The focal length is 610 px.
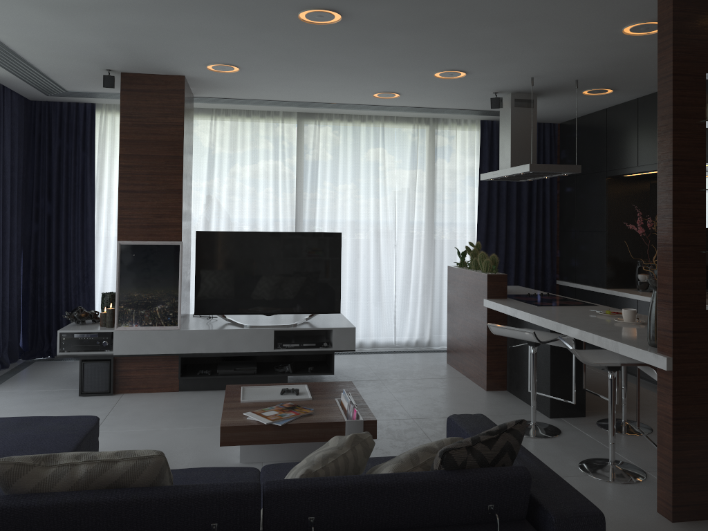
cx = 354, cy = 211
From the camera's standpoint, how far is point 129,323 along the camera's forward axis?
481 centimetres

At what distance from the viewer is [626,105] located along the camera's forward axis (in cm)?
573

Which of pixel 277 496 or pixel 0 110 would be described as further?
pixel 0 110

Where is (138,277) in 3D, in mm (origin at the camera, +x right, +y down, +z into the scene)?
(-1710, 529, 4848)

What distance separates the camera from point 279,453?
349cm

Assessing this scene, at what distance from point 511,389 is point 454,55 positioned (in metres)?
2.69

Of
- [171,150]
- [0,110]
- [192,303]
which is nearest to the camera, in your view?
[171,150]

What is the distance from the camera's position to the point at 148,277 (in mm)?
4858

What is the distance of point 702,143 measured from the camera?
2.89m

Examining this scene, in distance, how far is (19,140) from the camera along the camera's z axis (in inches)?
232

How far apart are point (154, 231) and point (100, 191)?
169 centimetres

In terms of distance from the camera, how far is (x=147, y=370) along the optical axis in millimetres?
4864

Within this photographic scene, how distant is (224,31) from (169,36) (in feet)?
1.31

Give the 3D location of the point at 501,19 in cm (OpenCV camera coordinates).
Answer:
(85, -110, 353)

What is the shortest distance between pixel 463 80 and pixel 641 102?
5.83 ft

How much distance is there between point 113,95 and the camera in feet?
18.9

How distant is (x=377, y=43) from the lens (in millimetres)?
4025

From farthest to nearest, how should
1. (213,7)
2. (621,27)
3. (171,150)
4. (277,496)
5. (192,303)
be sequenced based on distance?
(192,303) → (171,150) → (621,27) → (213,7) → (277,496)

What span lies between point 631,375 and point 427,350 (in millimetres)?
2024

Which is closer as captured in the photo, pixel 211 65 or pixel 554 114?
pixel 211 65

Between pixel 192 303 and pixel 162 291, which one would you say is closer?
pixel 162 291

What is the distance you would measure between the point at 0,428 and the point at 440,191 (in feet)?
15.9

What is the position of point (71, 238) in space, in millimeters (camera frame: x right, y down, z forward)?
(-2820, 271, 6097)
